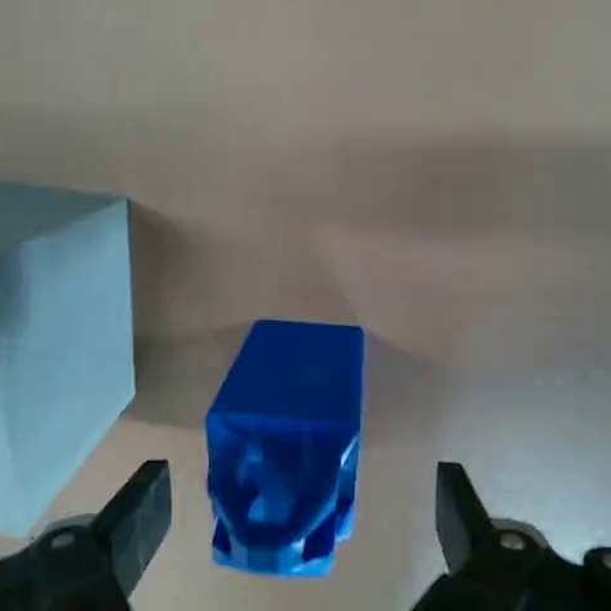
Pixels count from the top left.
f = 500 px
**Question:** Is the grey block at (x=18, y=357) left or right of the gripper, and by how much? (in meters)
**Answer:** Roughly 0.078 meters to the left for the grey block at (x=18, y=357).

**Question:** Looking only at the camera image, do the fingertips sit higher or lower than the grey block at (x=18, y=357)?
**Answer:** The fingertips are lower in the camera image.

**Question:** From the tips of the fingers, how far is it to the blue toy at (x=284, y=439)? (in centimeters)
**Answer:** About 2.6 centimeters.

